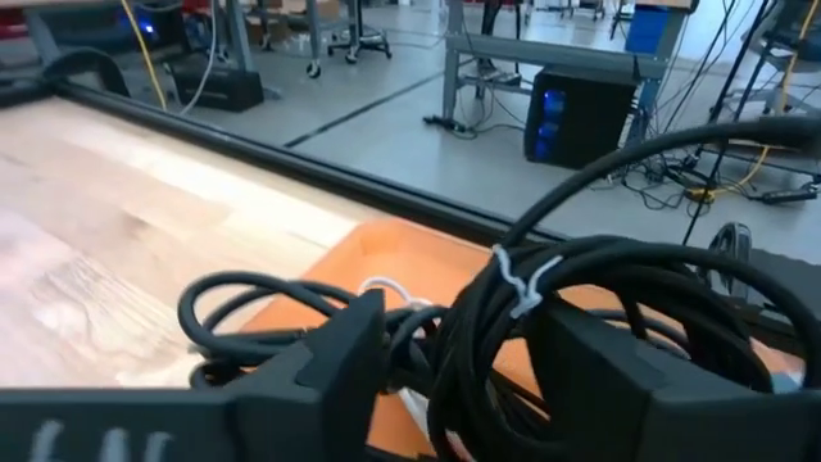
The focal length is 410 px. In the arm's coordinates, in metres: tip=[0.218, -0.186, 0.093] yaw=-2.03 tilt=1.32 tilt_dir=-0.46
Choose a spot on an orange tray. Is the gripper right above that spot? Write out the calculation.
Orange tray: pixel (391, 249)
Spot straight below the gripper: (453, 303)
Offset right in the picture ≈ -0.023 m
Offset up in the picture ≈ 0.100 m
Picture right, in the arm's axes = (cos(yaw), sin(yaw)) = (cos(-2.03), sin(-2.03)) = (-0.443, -0.896)
Picture up, in the arm's axes = (-sin(yaw), cos(yaw)) = (0.896, -0.443)
Move = offset right · picture right + offset up · picture up = -0.023 · (-0.443, -0.896) + 0.100 · (0.896, -0.443) = (0.100, -0.024) m
Target = tip + move = (0.218, -0.186) + (0.100, -0.024) = (0.318, -0.210) m
Distance to move = √(0.100² + (-0.024)²) = 0.103 m
Lined up (within 0.02 m)? 0.103 ≥ 0.02, so no
